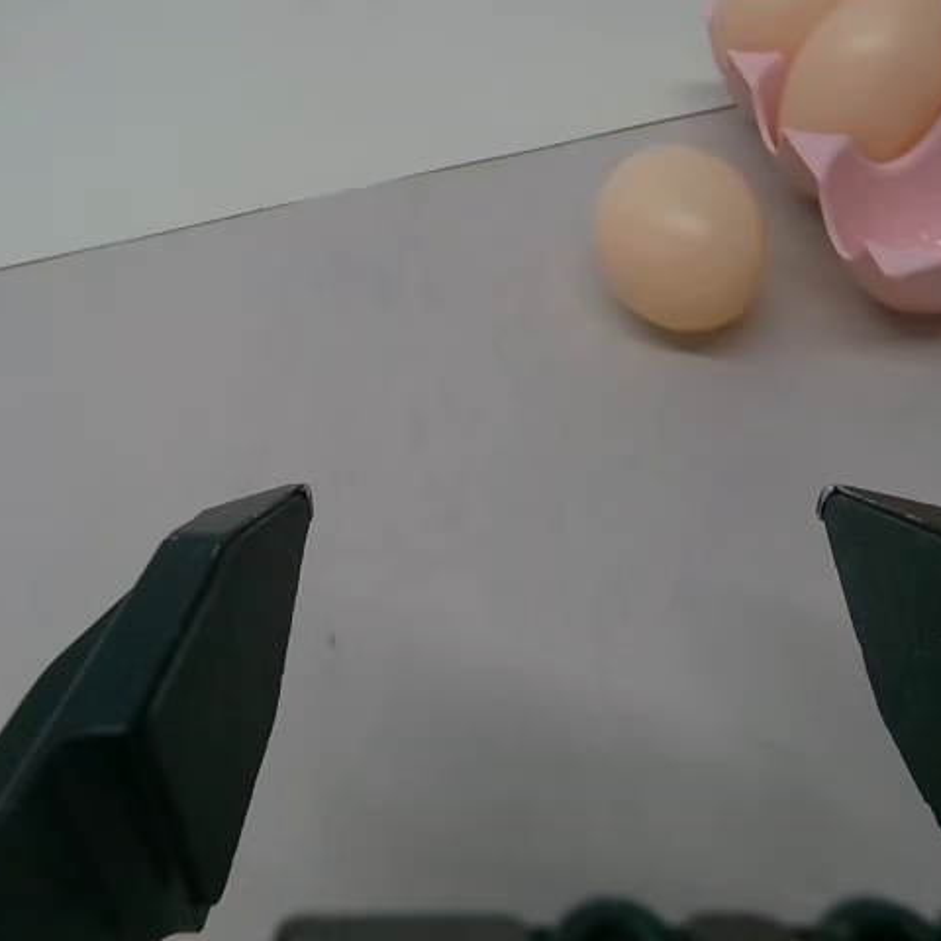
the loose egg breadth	1.5 in
